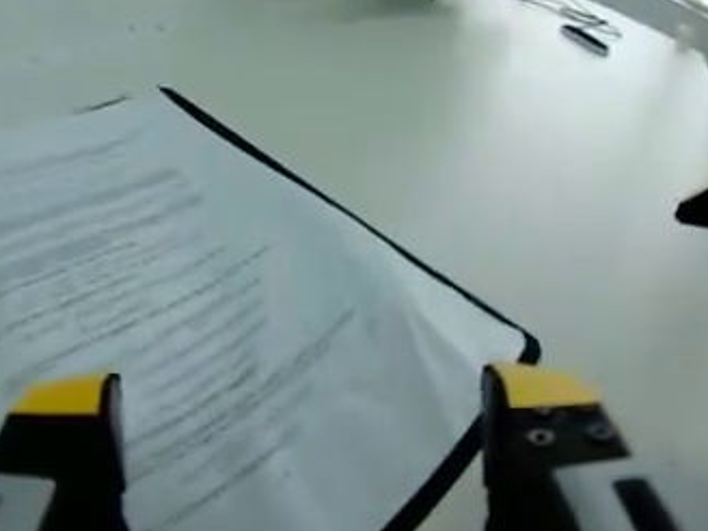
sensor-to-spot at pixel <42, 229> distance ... 18.3 centimetres
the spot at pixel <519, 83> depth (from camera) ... 45.5 centimetres
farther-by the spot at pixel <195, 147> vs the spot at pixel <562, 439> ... 18.0 centimetres
